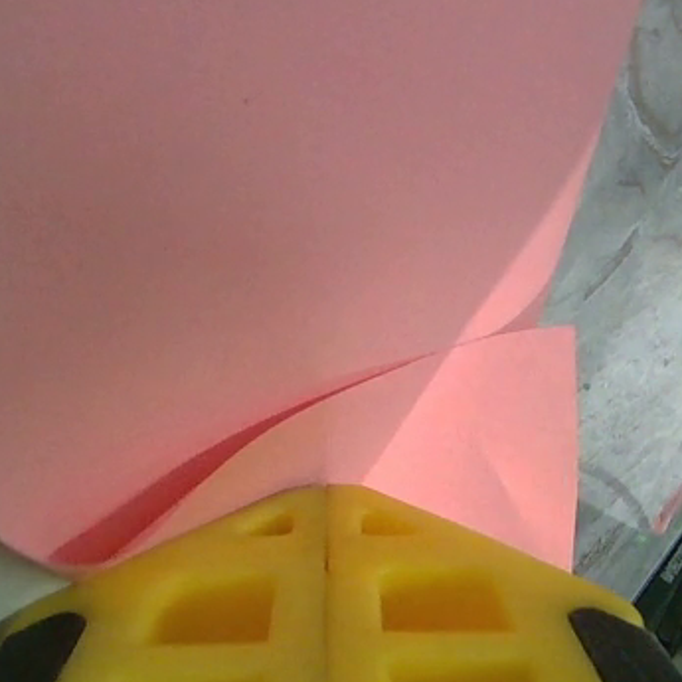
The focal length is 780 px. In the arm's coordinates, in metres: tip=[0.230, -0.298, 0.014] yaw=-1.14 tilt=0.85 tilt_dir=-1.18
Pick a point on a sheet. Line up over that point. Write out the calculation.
Sheet: at (279, 119)
Where the gripper would land: (305, 520)
Gap right in the picture ~ -0.004 m
Gap up in the picture ~ 0.052 m
Picture right, in the arm's axes = (cos(yaw), sin(yaw)) = (cos(-1.14), sin(-1.14)) = (0.418, -0.909)
Picture up, in the arm's axes = (-sin(yaw), cos(yaw)) = (0.909, 0.418)
Move = gap right * picture right + gap up * picture up = -0.004 * (0.418, -0.909) + 0.052 * (0.909, 0.418) = (0.046, 0.025) m
Goal = tip + move = (0.230, -0.298) + (0.046, 0.025) = (0.276, -0.273) m
Distance to move = sqrt(0.046**2 + 0.025**2) = 0.052 m
Lined up before moving (within 0.02 m)? 0.052 >= 0.02, so no
